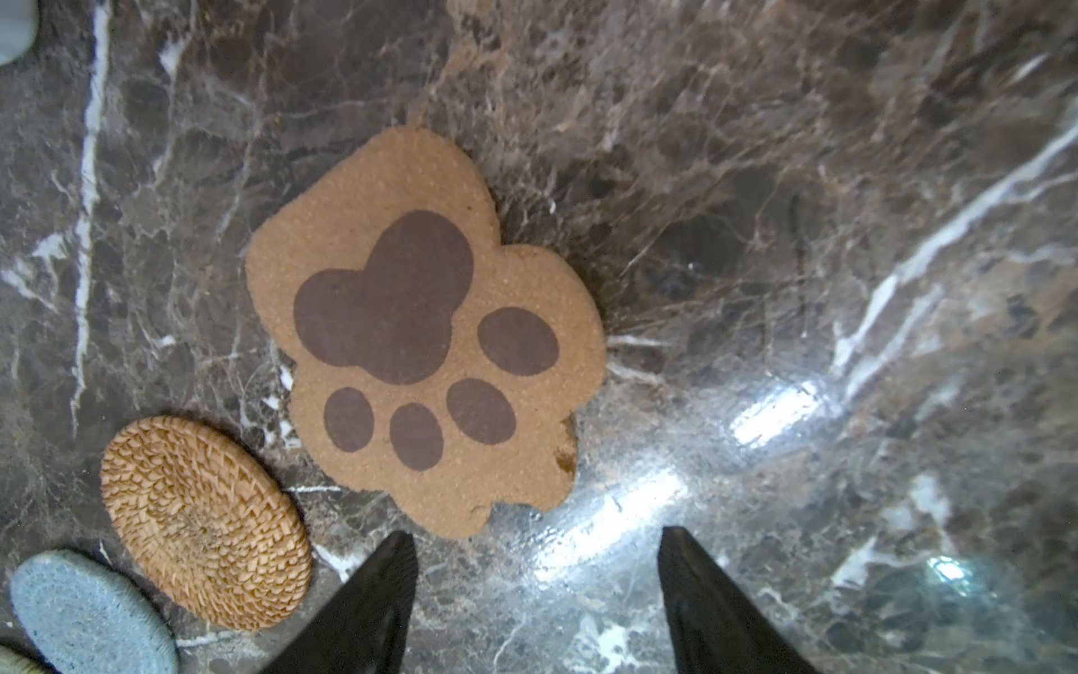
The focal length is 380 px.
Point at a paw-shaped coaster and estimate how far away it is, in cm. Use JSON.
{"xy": [439, 331], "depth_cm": 12.0}
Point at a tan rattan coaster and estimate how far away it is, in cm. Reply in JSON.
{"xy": [208, 525], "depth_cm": 17.0}
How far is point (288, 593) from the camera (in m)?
0.172
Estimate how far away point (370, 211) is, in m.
0.112
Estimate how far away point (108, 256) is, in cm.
14.4
